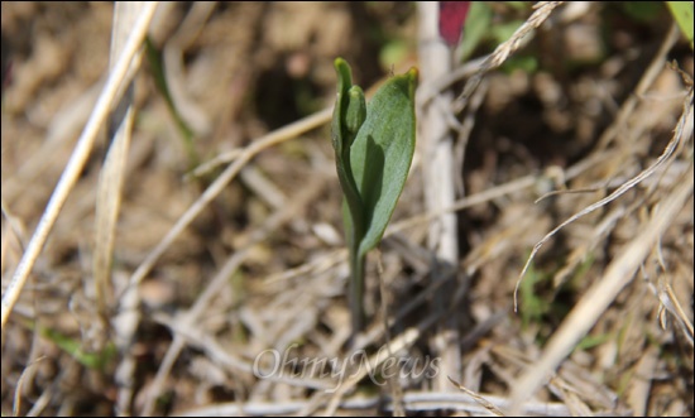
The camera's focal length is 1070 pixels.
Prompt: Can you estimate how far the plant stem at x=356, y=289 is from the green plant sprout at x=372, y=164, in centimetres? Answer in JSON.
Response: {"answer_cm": 5.1}

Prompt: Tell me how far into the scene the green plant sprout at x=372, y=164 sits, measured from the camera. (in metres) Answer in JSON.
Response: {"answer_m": 0.252}

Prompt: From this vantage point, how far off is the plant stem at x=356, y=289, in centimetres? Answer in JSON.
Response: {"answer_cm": 29.1}

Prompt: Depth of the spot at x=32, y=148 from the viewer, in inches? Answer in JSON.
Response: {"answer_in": 15.0}

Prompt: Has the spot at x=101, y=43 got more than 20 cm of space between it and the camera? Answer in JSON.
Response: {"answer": true}

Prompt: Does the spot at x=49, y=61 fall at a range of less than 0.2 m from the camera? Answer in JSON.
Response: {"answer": false}

